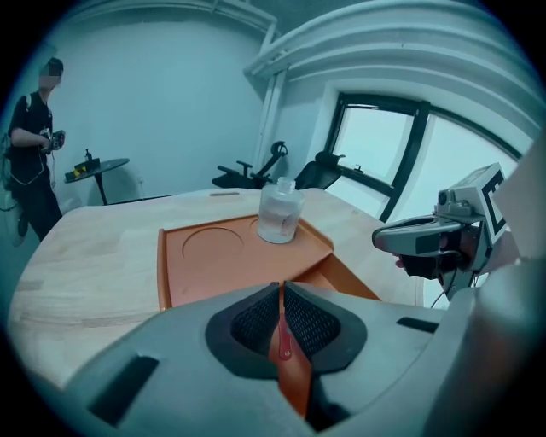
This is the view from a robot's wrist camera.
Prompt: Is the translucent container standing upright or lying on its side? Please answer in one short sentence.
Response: The translucent container is standing upright.

Prompt: From the camera, how far is the surface at x=290, y=177 (mm)?
Response: 1576 millimeters.

Prompt: Would you say the jar @ x=279, y=213 is behind the surface at x=395, y=218, depth-wise, from the camera's view?
Response: No.

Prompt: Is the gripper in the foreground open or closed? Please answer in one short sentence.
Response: The gripper is closed around a thin orange object.

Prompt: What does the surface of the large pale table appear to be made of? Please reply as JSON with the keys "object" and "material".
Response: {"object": "large pale table", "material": "wood"}

Prompt: If I'm looking through this camera, how far away is the surface at x=281, y=145 (mm)?
Response: 1301 millimeters.

